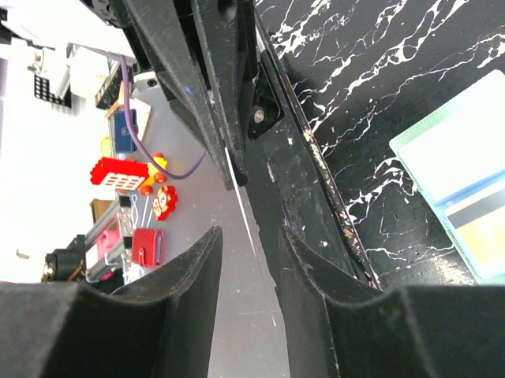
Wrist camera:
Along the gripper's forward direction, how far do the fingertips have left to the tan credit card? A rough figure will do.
Projected onto the approach axis, the distance from the fingertips to the tan credit card comes to 70 mm.

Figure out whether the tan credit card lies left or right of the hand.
Compared with the jaws, the tan credit card is off to the right.

